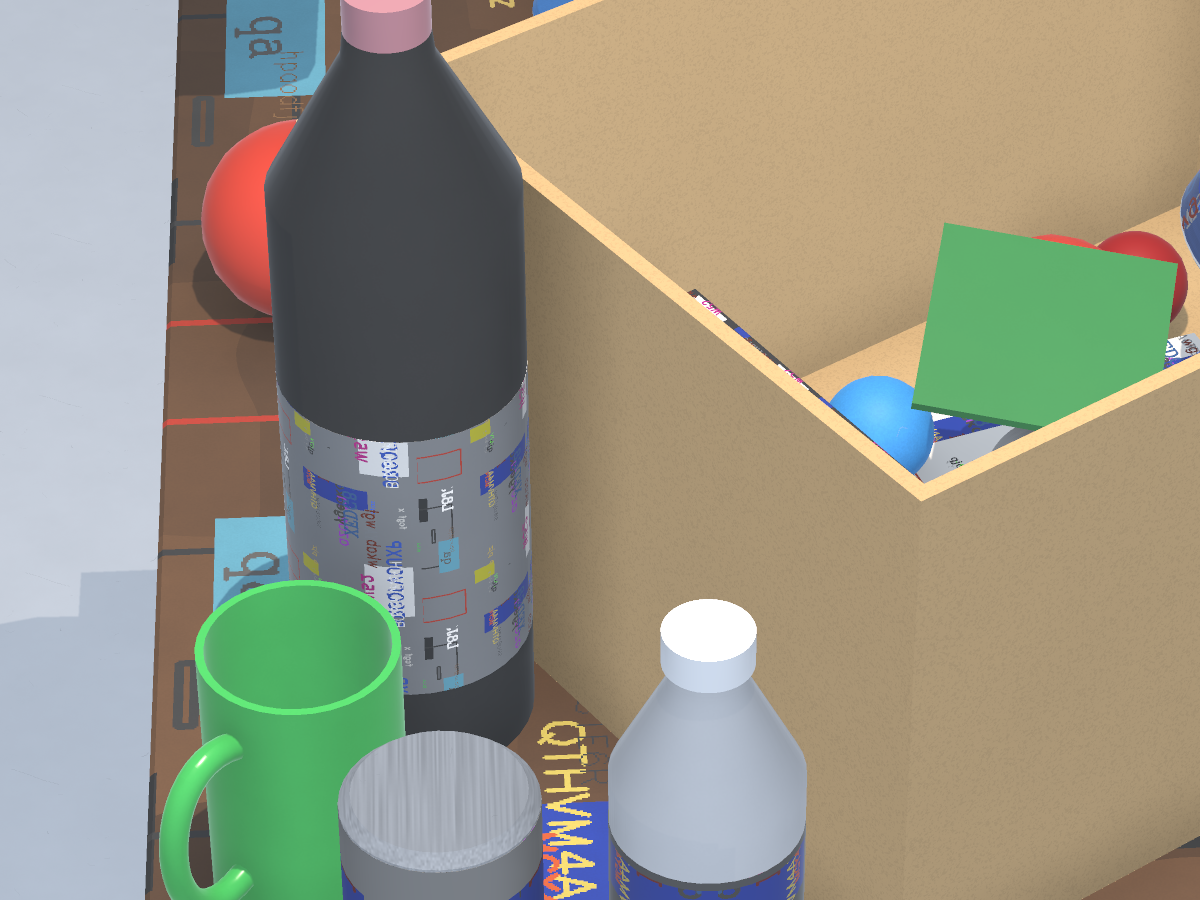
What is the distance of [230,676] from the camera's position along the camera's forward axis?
1.601 m

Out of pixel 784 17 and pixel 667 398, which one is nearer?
pixel 667 398

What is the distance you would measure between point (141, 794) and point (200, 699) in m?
1.329

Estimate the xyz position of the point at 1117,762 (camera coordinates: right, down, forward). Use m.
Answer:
(0.179, 0.108, 1.591)

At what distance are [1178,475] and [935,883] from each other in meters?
0.163

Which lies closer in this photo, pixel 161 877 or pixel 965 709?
pixel 965 709

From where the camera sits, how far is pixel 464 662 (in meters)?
1.647

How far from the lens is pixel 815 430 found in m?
1.486

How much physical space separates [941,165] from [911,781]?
15.24 inches

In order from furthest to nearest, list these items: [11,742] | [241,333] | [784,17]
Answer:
[11,742] → [241,333] → [784,17]

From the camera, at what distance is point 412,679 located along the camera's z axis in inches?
64.78

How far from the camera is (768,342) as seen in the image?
6.006 ft

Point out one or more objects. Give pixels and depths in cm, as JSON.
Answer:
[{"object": "mug", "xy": [282, 752], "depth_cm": 155.1}, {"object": "tile", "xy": [1037, 327], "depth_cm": 166.9}]

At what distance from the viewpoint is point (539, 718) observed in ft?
5.575

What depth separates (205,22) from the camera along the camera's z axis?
6.783ft

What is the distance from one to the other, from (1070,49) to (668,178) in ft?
0.660

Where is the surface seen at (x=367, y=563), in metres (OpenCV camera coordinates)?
(-0.081, 0.040, 1.614)

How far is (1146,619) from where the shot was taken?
61.29 inches
